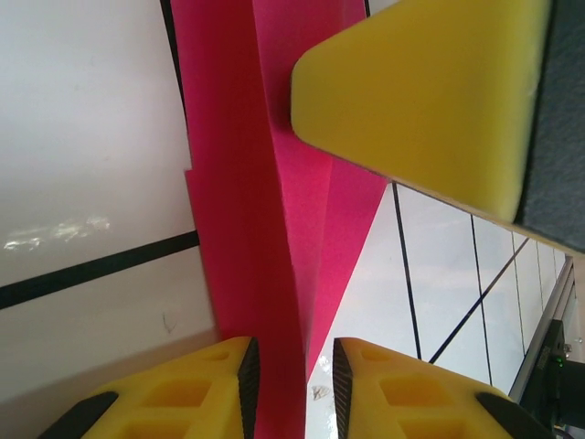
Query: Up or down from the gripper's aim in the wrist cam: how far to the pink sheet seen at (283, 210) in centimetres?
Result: 3.7 up
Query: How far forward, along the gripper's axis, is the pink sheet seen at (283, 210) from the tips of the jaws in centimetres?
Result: 0.7
